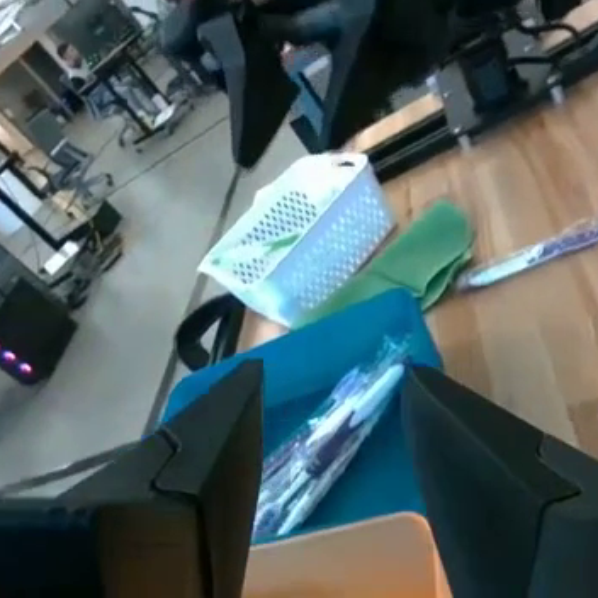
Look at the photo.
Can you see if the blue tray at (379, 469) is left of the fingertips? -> No
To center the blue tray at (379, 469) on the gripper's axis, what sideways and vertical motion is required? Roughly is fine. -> Right: 5 cm and down: 20 cm.
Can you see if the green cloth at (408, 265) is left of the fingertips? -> No
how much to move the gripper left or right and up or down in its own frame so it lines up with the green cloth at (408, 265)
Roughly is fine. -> Right: 10 cm and down: 10 cm.
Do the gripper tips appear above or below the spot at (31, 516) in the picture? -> Above.
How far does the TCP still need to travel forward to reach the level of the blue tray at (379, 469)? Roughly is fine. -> Approx. 24 cm.
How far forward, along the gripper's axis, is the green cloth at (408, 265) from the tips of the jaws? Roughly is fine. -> Approximately 42 cm.
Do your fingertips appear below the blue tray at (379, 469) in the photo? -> No.
